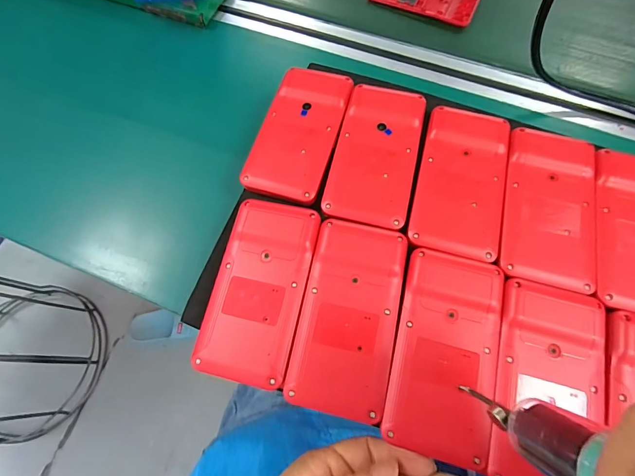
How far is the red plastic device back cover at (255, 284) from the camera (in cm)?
24.9
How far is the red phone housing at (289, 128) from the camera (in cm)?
29.4
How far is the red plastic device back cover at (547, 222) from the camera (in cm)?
26.0
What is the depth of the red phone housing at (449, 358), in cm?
22.7
